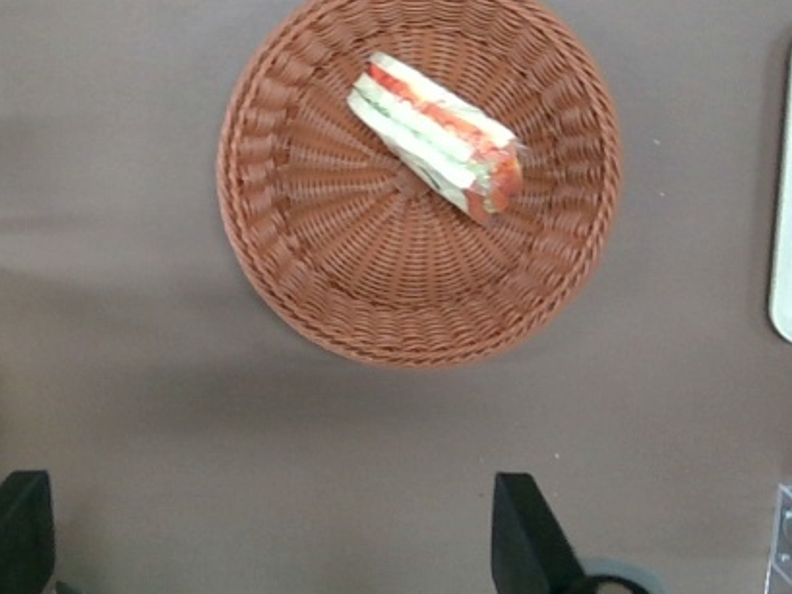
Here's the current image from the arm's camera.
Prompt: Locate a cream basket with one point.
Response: No cream basket in view, so I can't say.

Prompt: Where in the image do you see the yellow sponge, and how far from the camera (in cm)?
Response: I can't answer that: there isn't a yellow sponge in the photo.

Prompt: Across and up/down, how far is the sandwich @ (x=438, y=132) from where the TCP is pointing?
Response: 8.2cm right, 7.0cm up

